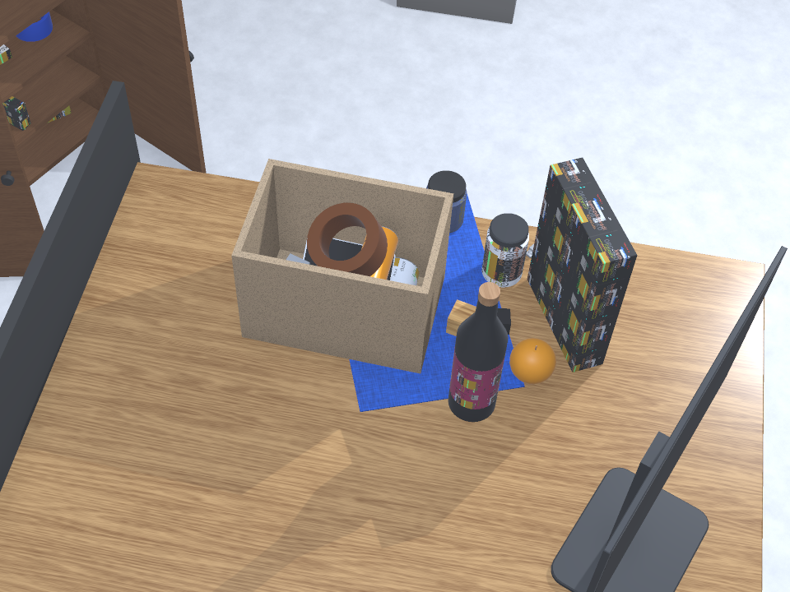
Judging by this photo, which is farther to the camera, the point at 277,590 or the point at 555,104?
the point at 555,104

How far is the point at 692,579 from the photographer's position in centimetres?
177.5

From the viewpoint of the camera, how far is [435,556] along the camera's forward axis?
70.22 inches

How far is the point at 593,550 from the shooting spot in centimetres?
178.6

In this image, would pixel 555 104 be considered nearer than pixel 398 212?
No

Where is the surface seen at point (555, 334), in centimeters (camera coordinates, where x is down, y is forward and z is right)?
(6.3, 200.9, 26.6)

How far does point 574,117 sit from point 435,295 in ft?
4.734

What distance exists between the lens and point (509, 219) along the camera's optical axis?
1.997m

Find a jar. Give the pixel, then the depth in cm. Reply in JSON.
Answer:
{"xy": [505, 250], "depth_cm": 198.3}

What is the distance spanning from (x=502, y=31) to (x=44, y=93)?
126.9 centimetres

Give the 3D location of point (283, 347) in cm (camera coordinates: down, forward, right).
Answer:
(8.4, 198.8, -18.2)

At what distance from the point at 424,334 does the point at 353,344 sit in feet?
0.429

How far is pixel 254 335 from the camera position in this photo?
6.500 feet

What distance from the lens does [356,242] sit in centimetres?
203.8

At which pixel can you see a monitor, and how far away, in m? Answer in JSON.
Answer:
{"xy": [669, 515], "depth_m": 1.823}

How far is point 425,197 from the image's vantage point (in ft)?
6.252

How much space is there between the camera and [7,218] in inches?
106.57

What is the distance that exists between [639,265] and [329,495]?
690 mm

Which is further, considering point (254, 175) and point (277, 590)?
point (254, 175)
